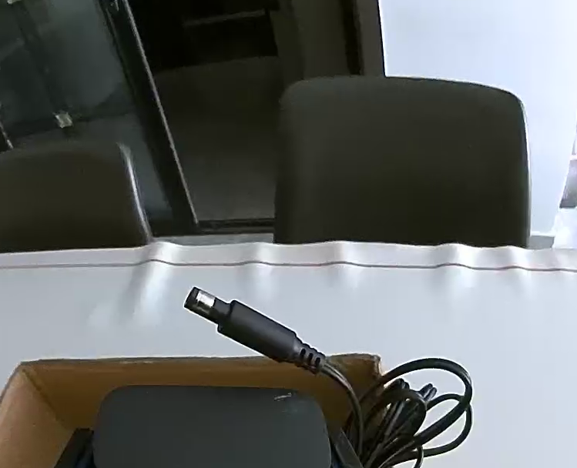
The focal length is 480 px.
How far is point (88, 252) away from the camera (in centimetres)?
60.8

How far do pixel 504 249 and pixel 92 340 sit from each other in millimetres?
488

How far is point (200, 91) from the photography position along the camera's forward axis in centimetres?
278.2

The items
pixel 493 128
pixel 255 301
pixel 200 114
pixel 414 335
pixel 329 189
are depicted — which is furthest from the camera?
pixel 200 114

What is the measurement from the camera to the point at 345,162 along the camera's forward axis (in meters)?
0.689

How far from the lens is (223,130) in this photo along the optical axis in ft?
8.219

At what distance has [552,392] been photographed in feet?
1.232

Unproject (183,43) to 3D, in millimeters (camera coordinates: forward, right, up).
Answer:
(2706, -589, 1187)

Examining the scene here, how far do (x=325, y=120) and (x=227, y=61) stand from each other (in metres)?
2.282

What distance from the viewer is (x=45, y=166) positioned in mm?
636

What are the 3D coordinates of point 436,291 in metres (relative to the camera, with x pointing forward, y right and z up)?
(0.486, 0.158, -0.056)

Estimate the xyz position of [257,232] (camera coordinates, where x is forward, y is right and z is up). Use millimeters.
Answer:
(1783, -115, 7)

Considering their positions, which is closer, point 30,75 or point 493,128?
point 493,128

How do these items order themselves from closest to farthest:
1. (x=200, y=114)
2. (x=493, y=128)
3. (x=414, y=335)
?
1. (x=414, y=335)
2. (x=493, y=128)
3. (x=200, y=114)

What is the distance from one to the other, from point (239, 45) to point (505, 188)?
238.8 cm

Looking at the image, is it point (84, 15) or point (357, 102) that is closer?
point (357, 102)

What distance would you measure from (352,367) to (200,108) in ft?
8.782

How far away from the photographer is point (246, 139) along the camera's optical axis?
2390mm

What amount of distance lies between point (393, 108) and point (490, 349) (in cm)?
36.9

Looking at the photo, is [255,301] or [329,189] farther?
[329,189]

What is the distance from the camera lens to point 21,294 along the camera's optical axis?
559 millimetres

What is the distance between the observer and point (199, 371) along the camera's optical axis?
10.24 inches

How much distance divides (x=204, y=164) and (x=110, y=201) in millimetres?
1647
